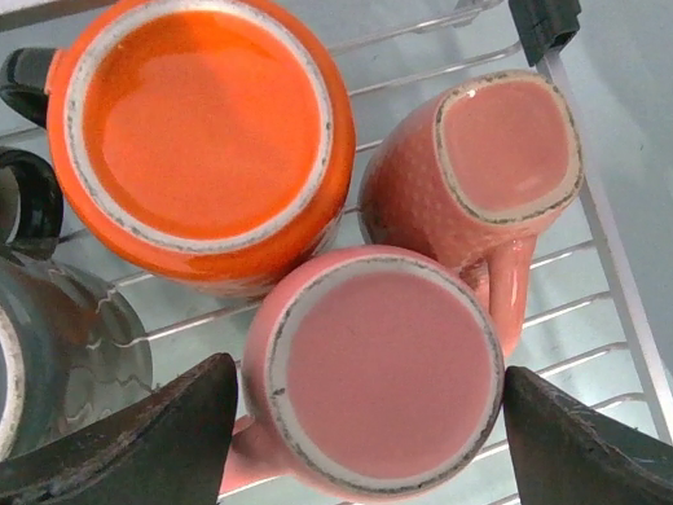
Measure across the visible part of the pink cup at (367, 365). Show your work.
Physical size ≈ 6.0 cm
Edges: (357, 500), (376, 246)
Size in the image = √((376 - 357)² + (500 - 246)²) = 255 px
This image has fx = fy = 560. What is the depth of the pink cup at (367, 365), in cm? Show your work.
Distance = focal length × physical size / size in the image = 560 × 6.0 / 255 = 13.2 cm
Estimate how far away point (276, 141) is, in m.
0.152
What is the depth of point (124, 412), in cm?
10.5
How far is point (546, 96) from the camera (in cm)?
15.7
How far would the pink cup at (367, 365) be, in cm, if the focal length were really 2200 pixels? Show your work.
Distance = focal length × physical size / size in the image = 2200 × 6.0 / 255 = 51.8 cm
